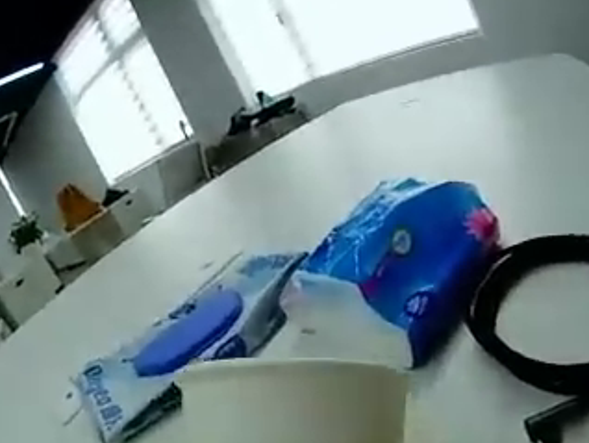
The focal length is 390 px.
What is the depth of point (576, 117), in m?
0.440
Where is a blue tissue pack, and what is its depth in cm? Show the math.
Location: (412, 249)
Edge pixels: (340, 224), (468, 292)
Apparent size = √((468 − 340)² + (292 − 224)²) = 145 px
Actual size ≈ 8.7 cm
Distance from the camera = focal length × actual size / apparent size = 390 × 8.7 / 145 = 23.4 cm
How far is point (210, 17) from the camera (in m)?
2.321
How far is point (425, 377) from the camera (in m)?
0.196
